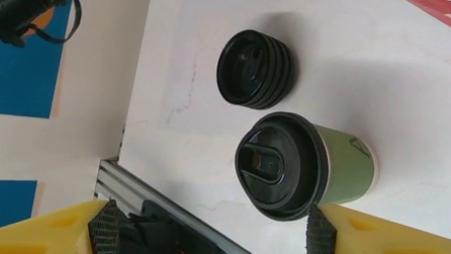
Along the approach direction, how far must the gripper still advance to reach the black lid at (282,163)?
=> 18.1 cm from the fingertips.
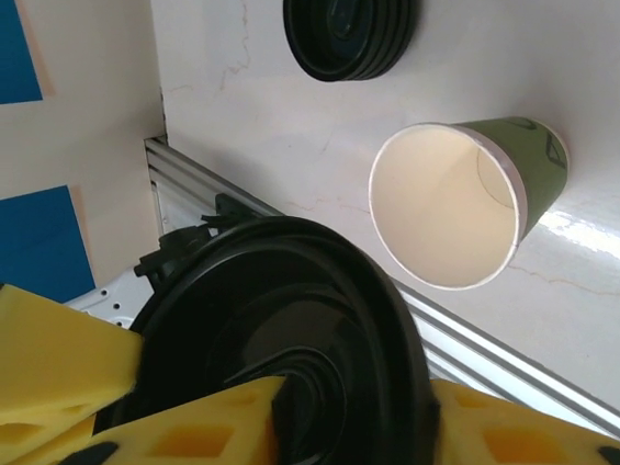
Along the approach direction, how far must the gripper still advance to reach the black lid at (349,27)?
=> 26.5 cm from the fingertips.
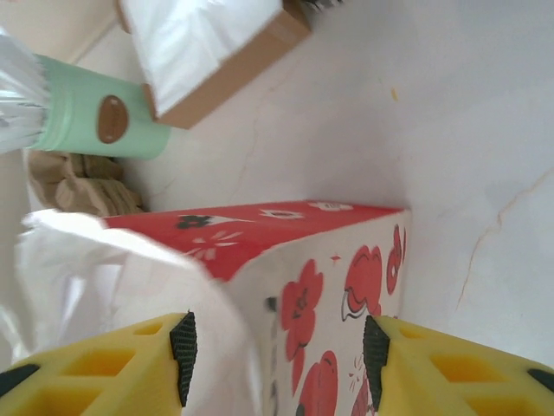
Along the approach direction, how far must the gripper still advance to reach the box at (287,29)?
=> 31.2 cm from the fingertips.
